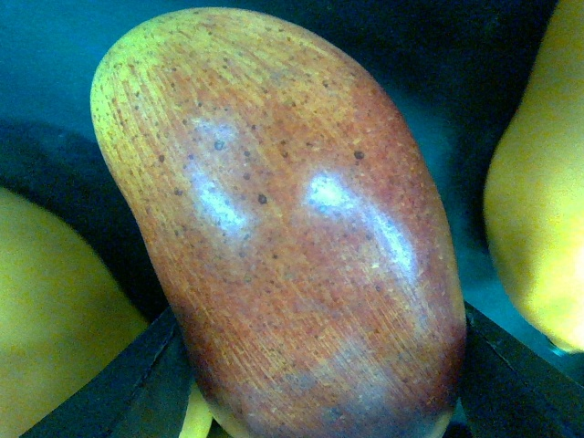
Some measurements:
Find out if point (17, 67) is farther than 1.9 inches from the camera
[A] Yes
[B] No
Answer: A
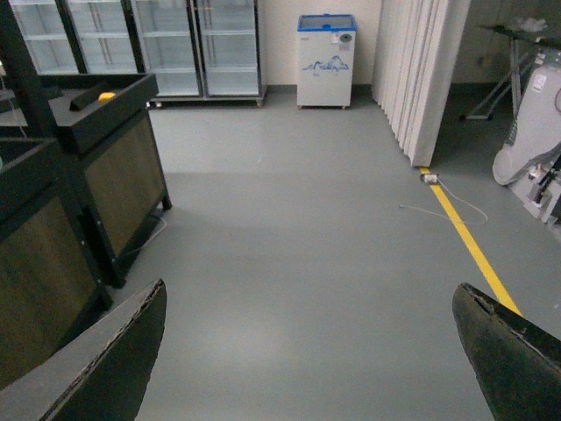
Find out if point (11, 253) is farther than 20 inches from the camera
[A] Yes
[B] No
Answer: A
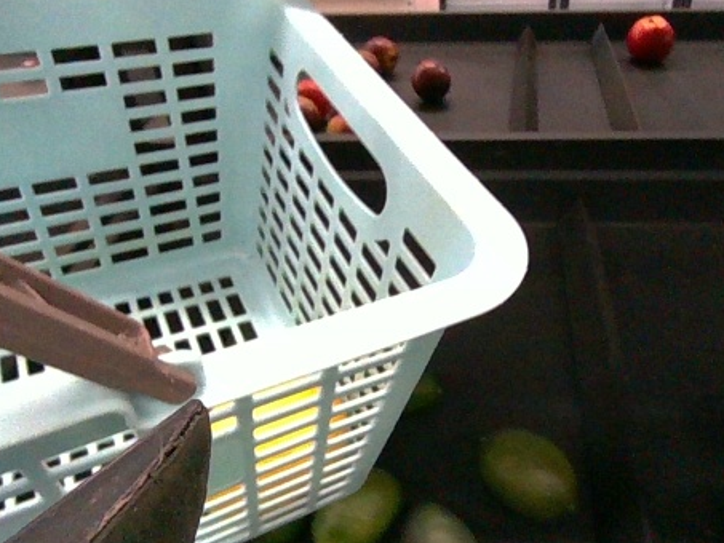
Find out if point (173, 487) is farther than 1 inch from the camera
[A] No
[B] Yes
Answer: B
